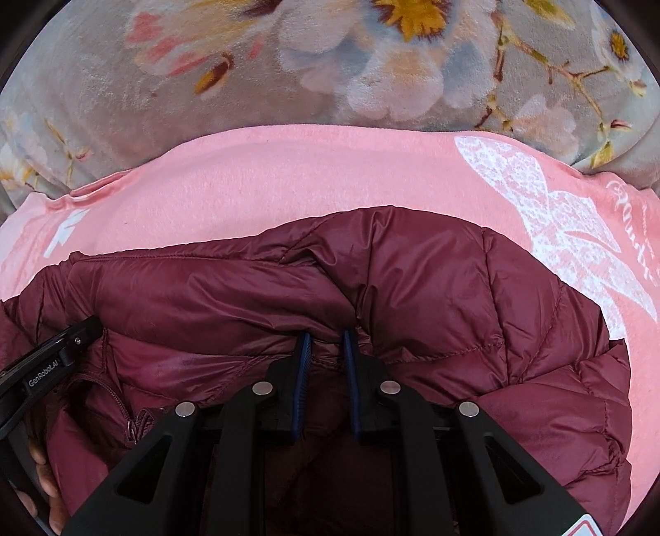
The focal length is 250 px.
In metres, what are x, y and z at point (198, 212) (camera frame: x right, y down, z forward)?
(-0.096, -0.047, 0.162)

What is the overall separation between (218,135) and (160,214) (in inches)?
4.85

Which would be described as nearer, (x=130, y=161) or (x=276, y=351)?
(x=276, y=351)

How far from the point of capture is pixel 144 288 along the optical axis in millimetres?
124

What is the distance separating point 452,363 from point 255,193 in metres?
0.16

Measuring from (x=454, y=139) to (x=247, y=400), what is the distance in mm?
283

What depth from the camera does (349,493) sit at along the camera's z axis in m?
0.07

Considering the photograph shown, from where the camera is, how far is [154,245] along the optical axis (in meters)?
0.15

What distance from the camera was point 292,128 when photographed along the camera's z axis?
0.750 ft

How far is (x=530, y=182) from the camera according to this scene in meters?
0.18

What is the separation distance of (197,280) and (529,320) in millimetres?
164

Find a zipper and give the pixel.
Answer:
[132, 425]

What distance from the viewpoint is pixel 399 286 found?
0.324 feet

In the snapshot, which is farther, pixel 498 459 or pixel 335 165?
pixel 335 165

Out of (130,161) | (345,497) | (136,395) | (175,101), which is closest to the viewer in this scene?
(345,497)

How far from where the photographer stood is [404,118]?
0.23 m

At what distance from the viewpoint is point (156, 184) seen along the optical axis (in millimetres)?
194

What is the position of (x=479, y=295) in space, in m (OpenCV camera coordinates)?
(0.064, 0.008, 0.097)
